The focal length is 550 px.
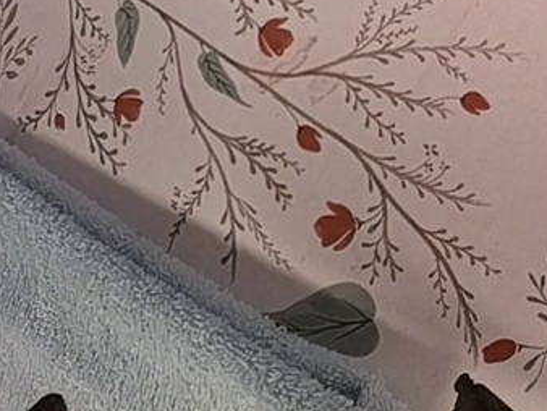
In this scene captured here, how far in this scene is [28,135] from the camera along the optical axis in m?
0.187

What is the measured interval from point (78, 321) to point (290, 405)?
2.73 inches

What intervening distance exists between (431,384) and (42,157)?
145mm

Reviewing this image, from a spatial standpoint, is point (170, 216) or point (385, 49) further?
point (170, 216)

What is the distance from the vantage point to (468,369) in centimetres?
12.7

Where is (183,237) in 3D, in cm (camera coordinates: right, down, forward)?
(-2.6, 0.9, 15.9)

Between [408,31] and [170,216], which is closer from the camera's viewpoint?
[408,31]

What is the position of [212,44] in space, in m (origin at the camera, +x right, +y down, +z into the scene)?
(-0.018, -0.048, 0.158)

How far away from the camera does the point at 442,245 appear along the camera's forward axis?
0.429 feet

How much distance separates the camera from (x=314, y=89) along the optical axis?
14.5 cm

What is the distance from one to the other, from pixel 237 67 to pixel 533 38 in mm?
82

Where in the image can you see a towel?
[93, 387]

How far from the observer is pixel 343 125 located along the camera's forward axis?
14.2cm

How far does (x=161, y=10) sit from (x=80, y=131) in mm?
49

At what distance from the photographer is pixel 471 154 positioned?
0.129 metres

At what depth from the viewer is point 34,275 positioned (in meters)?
0.166

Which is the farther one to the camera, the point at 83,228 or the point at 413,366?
the point at 83,228

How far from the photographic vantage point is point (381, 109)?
0.453ft
